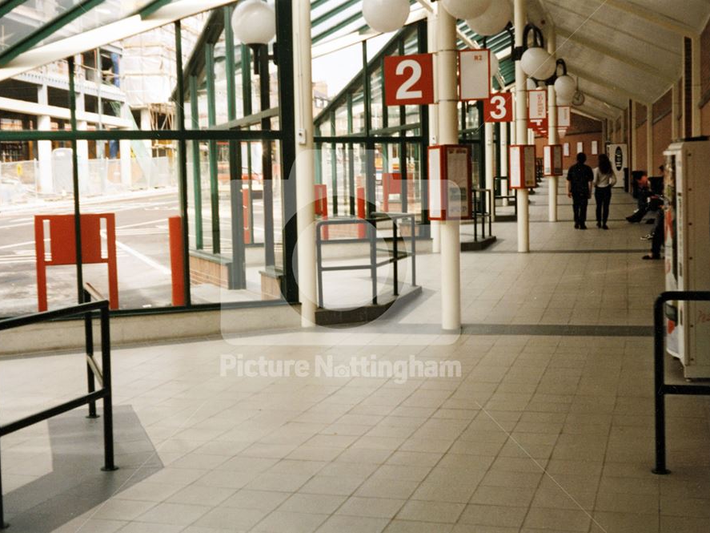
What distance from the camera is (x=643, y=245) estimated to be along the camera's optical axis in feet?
56.6

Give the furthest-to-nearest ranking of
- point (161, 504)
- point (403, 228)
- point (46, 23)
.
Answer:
point (403, 228), point (46, 23), point (161, 504)

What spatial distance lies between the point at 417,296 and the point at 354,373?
416cm

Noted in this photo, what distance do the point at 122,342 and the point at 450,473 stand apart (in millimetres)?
5132

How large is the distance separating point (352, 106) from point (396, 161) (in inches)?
51.1

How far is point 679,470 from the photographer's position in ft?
16.4

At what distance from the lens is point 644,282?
12.4 meters

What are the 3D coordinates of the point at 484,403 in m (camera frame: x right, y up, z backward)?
(0.91, -0.96, -6.60)

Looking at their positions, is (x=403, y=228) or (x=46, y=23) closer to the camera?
(x=46, y=23)

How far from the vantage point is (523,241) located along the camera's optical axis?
16.5 meters

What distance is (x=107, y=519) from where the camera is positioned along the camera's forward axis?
4.52m

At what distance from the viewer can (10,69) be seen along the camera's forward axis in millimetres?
8983

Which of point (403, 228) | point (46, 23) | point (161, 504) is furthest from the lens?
point (403, 228)

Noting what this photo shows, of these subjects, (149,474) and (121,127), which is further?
(121,127)

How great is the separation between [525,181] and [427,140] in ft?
7.16

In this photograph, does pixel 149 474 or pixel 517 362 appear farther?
pixel 517 362

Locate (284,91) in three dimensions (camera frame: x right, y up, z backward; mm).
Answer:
(-753, 1864, -10045)

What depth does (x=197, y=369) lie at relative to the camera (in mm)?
8067

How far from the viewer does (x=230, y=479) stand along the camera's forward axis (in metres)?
5.06

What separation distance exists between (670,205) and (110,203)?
212 inches

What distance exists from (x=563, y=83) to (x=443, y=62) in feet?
31.0

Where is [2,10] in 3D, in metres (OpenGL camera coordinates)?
(-3.15, 2.29, -8.38)

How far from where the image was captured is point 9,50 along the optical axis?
889 cm
